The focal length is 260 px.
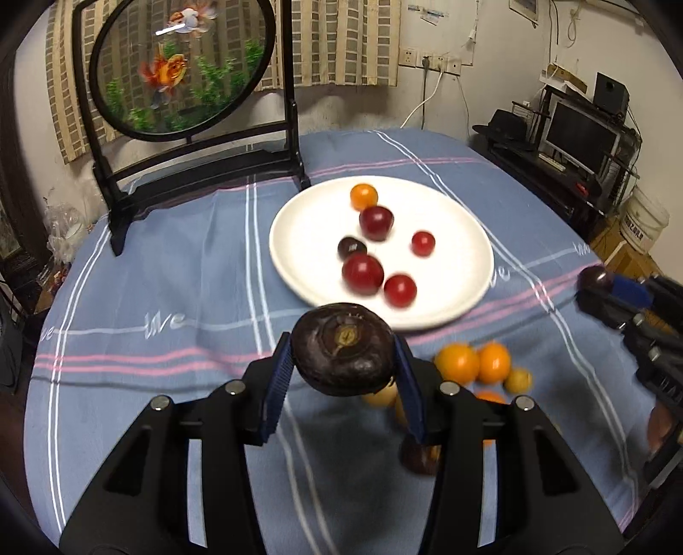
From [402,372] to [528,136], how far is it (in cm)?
145.1

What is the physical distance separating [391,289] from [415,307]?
35 mm

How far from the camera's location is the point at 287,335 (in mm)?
114

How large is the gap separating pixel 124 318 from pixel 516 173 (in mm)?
1326

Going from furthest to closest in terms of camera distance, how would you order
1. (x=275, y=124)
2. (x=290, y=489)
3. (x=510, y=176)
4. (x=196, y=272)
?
(x=510, y=176), (x=275, y=124), (x=196, y=272), (x=290, y=489)

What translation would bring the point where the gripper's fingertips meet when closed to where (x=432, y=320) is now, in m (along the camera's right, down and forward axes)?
(0.075, 0.006, 0.073)

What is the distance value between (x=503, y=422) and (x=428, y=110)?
1.286 meters

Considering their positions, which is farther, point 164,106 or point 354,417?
point 164,106

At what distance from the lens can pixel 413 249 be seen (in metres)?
0.295

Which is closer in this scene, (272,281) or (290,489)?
(290,489)

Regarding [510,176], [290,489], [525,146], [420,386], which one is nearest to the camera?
[420,386]

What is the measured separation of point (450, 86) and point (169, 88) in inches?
47.04

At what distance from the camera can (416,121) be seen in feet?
3.367

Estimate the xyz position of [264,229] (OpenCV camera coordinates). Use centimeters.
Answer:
(-10.2, -5.6, 33.7)

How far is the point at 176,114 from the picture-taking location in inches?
11.33

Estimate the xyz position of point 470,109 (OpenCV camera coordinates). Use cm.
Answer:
(66.0, -82.4, 103.0)

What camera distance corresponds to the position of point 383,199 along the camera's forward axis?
0.368m

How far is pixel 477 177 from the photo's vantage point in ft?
1.408

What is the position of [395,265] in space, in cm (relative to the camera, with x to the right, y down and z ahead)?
(6.1, -0.6, 28.8)

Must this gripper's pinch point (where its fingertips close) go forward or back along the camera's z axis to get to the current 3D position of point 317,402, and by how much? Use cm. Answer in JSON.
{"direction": "forward", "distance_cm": 5.9}

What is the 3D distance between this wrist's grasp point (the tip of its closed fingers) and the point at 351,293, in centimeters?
12.8

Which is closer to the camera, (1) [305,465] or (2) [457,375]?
(1) [305,465]

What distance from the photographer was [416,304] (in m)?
0.251

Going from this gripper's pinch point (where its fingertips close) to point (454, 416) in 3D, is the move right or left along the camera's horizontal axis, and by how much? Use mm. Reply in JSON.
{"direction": "right", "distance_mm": 33}

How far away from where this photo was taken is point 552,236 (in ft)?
1.051

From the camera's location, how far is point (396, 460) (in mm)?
156

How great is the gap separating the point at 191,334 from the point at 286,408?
4.41 inches
